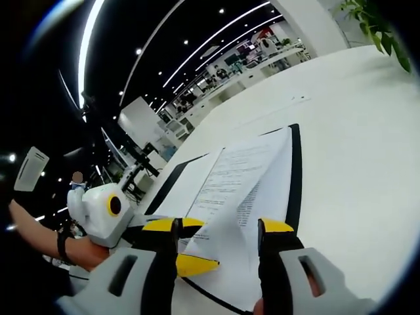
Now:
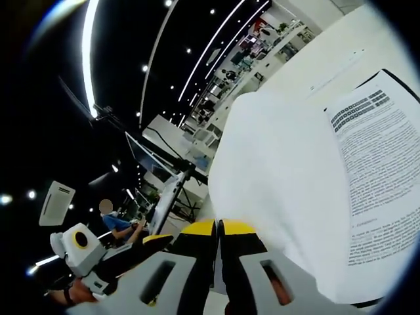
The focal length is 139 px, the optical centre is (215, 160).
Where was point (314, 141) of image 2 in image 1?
[204, 168]
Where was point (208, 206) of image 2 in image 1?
[151, 192]
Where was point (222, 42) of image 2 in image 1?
[222, 41]
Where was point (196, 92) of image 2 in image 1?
[183, 82]
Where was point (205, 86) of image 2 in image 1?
[193, 78]
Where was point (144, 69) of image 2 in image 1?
[138, 52]
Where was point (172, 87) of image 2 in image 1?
[160, 73]
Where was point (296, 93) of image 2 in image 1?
[231, 122]
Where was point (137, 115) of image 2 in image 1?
[120, 93]
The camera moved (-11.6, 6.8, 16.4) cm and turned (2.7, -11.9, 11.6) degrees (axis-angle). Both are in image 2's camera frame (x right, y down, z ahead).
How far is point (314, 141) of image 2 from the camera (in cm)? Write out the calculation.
Same point in image 1: (204, 168)
Lens distortion: too large to triangulate
Estimated depth ~ 19.4 cm
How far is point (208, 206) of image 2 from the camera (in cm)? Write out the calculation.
Same point in image 1: (151, 192)
Lens distortion: too large to triangulate
Estimated depth ~ 45.6 cm
